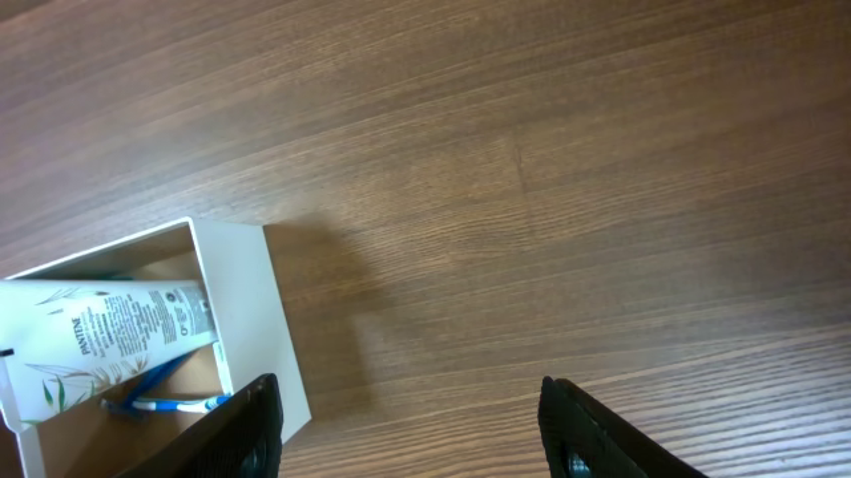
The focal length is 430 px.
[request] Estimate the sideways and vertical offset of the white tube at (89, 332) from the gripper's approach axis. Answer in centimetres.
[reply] 18.7 left / 7.7 down
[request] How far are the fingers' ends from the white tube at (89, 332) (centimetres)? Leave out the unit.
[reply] 23.7
